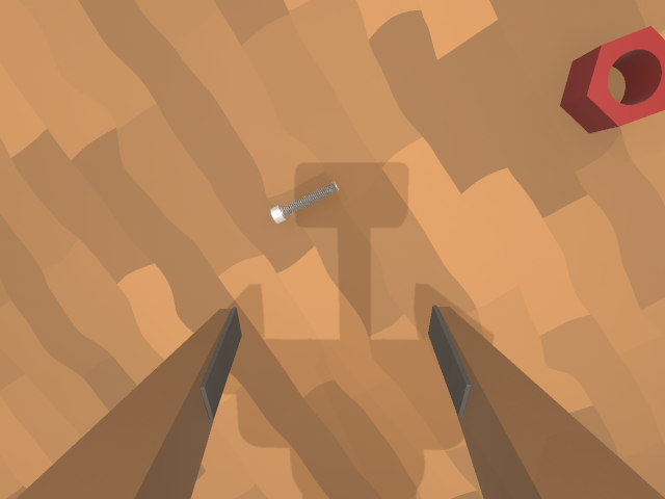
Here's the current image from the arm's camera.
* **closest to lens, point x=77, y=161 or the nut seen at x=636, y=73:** The nut seen at x=636, y=73
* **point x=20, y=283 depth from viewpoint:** 0.173 metres
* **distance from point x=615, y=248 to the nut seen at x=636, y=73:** 0.077 metres
